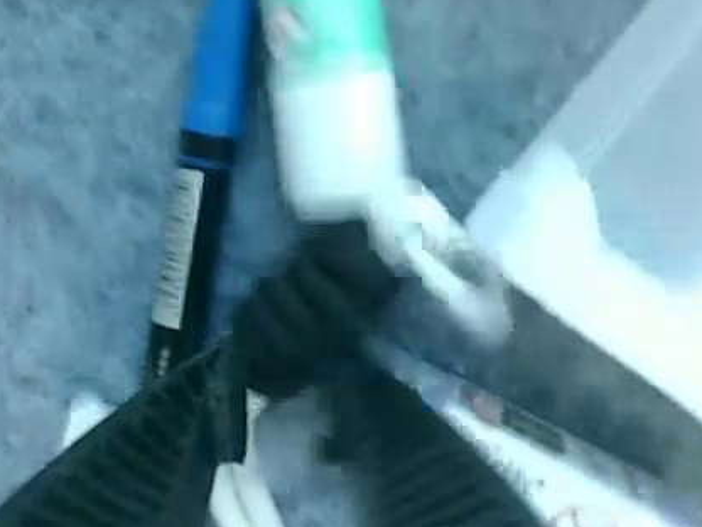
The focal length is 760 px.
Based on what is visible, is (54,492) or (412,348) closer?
(54,492)

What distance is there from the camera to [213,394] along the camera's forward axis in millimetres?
114

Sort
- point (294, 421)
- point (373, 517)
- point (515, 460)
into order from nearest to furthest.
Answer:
point (373, 517) → point (515, 460) → point (294, 421)

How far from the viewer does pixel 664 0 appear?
11.9cm

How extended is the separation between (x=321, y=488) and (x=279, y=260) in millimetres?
42

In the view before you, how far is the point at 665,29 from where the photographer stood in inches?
4.70

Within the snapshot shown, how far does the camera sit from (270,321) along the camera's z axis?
0.396 feet

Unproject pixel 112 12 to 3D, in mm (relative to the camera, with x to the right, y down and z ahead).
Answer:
(-43, -45, 133)

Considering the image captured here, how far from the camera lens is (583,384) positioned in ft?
0.428

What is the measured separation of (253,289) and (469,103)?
49mm

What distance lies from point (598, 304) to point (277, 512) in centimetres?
6.8

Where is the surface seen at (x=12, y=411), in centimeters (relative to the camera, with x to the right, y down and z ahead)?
(-6.7, 2.9, 14.9)

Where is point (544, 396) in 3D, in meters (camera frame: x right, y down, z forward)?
(0.032, 0.022, 0.132)

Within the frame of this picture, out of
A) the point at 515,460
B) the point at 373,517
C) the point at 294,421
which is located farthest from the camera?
the point at 294,421

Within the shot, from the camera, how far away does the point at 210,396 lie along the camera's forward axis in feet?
0.375

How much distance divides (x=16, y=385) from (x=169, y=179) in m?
0.052

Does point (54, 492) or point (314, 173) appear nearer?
point (54, 492)

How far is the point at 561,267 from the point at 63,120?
0.093 metres

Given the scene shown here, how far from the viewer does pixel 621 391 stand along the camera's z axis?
5.10 inches

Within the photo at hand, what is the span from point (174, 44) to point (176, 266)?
0.040 meters

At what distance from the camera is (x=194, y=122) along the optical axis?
132 mm

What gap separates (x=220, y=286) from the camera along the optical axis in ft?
0.461

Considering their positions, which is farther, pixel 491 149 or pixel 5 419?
pixel 5 419
